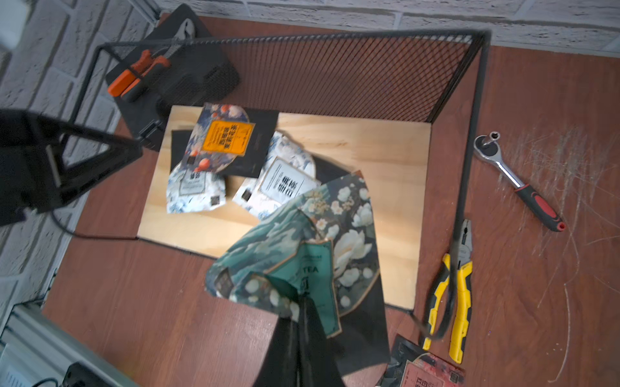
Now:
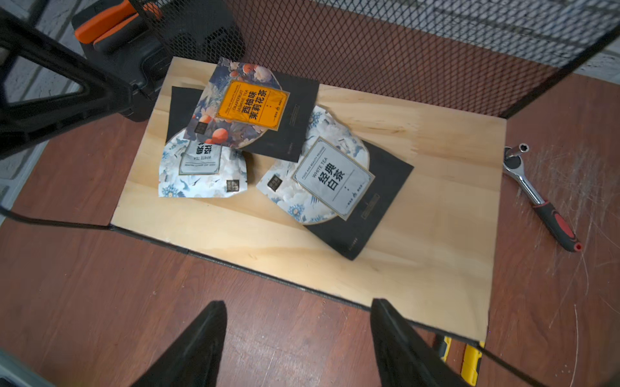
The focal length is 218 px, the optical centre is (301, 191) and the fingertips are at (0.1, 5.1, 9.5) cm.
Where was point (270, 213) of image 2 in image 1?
[245, 219]
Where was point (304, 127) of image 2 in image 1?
[266, 150]
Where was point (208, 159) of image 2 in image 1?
[197, 182]
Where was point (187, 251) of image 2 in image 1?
[189, 252]
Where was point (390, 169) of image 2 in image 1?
[331, 176]
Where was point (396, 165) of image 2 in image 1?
[336, 172]
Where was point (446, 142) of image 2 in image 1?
[380, 148]
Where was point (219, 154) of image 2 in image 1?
[204, 178]
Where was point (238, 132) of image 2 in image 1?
[216, 160]
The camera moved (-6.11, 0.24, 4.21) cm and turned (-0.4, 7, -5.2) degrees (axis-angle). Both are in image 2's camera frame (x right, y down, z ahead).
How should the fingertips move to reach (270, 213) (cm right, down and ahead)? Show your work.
In image 1: (245, 219)
Lens distortion: small
Without the rotation = (245, 219) rotated by (0.4, -7, 5.2) degrees = (213, 212)
Disparity in x = 213 − 270 = -57 px
Pixels from centre = 213 − 301 = -88 px
Depth = (focal length × move right − pixels from centre × move ahead) / disparity = (218 × (-6.11) − (-88) × 4.21) / (-57) = (-1331.98 − (-370.48)) / (-57) = -961.5 / (-57) = 16.9 cm
Right of the camera = (x − centre x) × depth / focal length = (270 − 301) × 16.9 / 218 = -2.4 cm
Down from the camera = (y − centre y) × depth / focal length = (213 − 191) × 16.9 / 218 = 1.7 cm
From the fingertips = (right, down, depth) − fingertips = (-2.4, 1.7, 16.9) − (0.1, 5.1, 9.5) = (-2.5, -3.4, 7.4) cm
Would closing now pinch that exact spot? no
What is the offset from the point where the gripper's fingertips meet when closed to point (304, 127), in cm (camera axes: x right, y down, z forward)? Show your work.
In image 1: (266, 150)
Lens distortion: small
Without the rotation = (266, 150) rotated by (0.4, -7, 5.2) degrees = (242, 143)
Disparity in x = 242 − 304 = -62 px
Pixels from centre = 242 − 301 = -59 px
Depth = (focal length × move right − pixels from centre × move ahead) / disparity = (218 × (-6.11) − (-59) × 4.21) / (-62) = (-1331.98 − (-248.39)) / (-62) = -1083.59 / (-62) = 17.5 cm
Right of the camera ≈ 0.2 cm
Down from the camera ≈ -4.7 cm
From the fingertips = (right, down, depth) − fingertips = (0.2, -4.7, 17.5) − (0.1, 5.1, 9.5) = (0.1, -9.8, 8.0) cm
Would closing now pinch that exact spot? no
